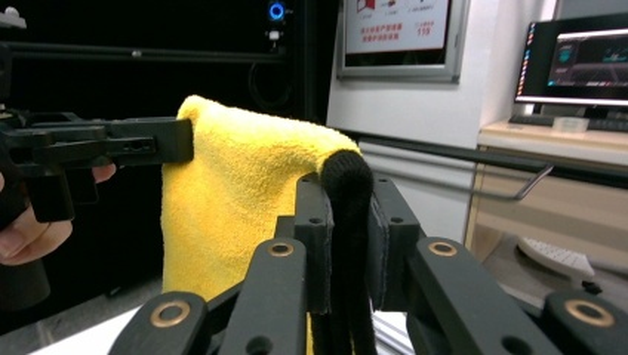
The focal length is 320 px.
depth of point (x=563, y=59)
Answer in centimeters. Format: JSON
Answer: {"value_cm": 136.6}
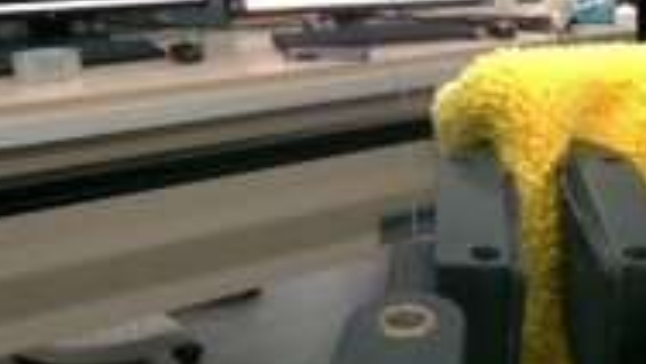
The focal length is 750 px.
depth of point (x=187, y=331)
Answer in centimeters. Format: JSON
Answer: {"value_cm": 194.1}
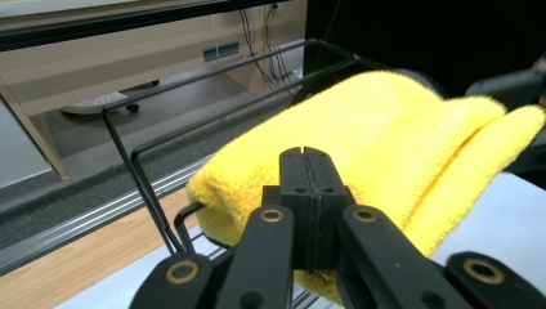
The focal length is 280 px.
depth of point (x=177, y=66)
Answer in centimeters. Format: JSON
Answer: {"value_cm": 136.5}
